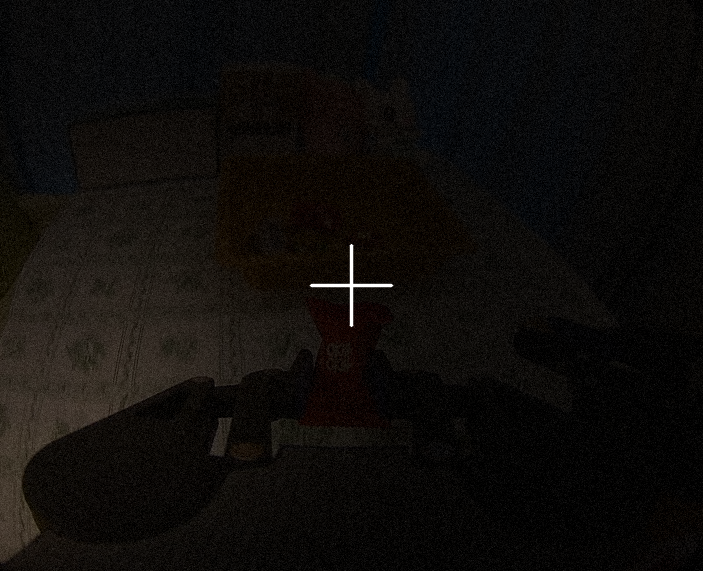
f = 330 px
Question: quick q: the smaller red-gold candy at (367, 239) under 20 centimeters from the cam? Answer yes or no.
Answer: no

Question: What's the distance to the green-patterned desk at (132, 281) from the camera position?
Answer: 31.1 centimeters

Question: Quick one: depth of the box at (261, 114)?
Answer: 48.0 centimeters

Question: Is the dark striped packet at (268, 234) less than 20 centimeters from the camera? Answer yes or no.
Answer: no

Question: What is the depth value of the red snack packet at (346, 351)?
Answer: 13.9 centimeters

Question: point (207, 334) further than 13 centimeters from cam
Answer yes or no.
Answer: yes

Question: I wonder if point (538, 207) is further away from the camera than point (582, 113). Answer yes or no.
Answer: yes

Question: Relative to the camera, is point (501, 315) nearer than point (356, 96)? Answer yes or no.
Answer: yes

